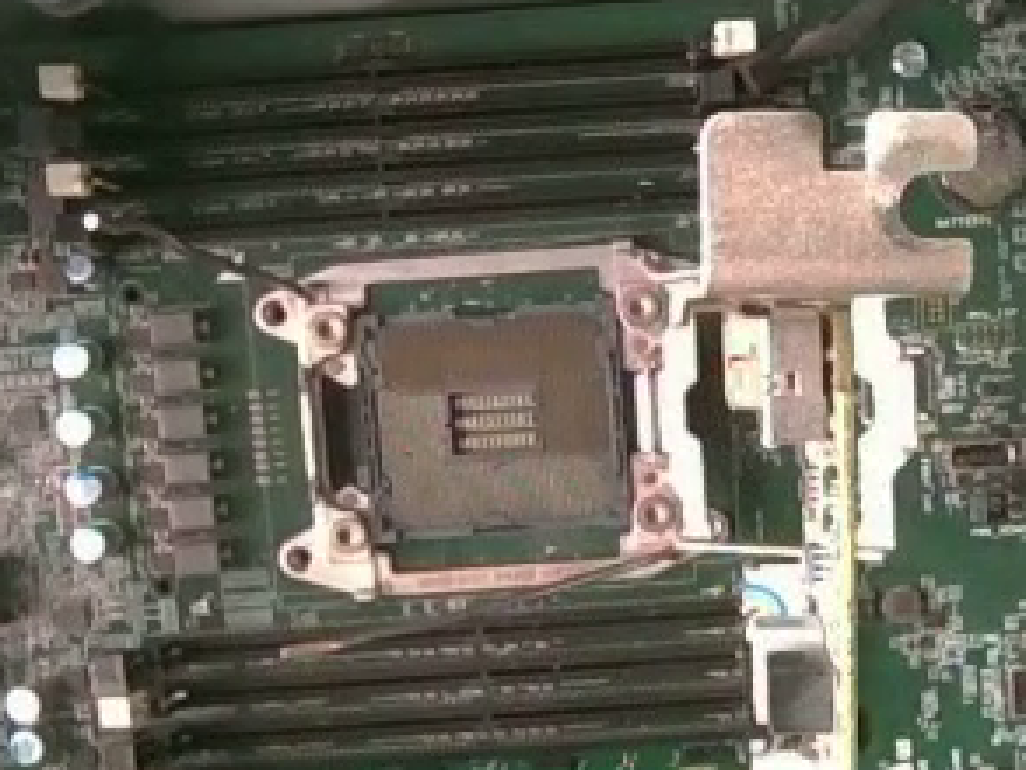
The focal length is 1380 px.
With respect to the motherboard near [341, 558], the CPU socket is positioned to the right in the frame.
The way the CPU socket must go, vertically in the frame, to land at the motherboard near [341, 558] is down.
